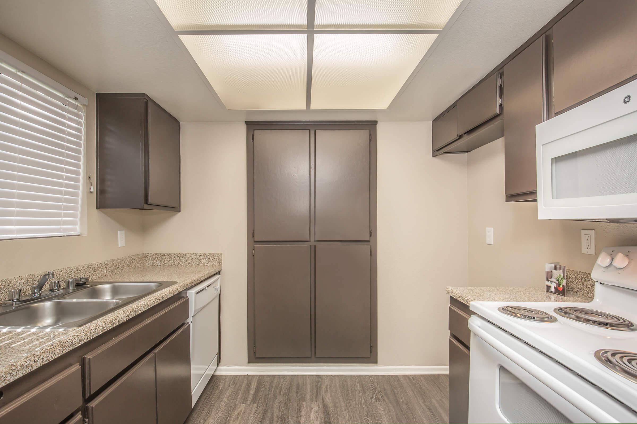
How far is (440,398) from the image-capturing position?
2121 mm

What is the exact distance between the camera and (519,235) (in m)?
1.87

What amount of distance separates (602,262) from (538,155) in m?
0.53

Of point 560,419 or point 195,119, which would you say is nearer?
point 560,419

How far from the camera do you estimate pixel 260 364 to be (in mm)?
2482

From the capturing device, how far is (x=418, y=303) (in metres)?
2.54

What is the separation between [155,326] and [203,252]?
1.14 m

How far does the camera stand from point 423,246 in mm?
2549

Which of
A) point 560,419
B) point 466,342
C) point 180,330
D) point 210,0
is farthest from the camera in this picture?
point 180,330

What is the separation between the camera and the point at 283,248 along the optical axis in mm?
2469

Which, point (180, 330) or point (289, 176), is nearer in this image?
point (180, 330)

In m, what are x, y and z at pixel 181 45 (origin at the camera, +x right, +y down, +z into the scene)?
(-0.69, -0.83, 1.41)

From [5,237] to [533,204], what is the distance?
285 cm

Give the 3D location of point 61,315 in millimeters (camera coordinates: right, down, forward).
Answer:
(-1278, 517, 1404)

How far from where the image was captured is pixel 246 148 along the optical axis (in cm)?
253

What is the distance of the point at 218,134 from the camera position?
2.55 m

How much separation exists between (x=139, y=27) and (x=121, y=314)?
1.27 meters

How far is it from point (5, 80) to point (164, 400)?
5.86 ft

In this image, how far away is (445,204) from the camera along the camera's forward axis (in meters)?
2.55

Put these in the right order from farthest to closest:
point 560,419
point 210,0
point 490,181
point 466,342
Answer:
point 490,181
point 466,342
point 210,0
point 560,419

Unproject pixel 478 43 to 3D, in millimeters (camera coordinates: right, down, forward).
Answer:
(796, -840, 1408)

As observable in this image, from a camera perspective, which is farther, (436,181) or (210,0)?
(436,181)

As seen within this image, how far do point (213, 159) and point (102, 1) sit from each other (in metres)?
1.47
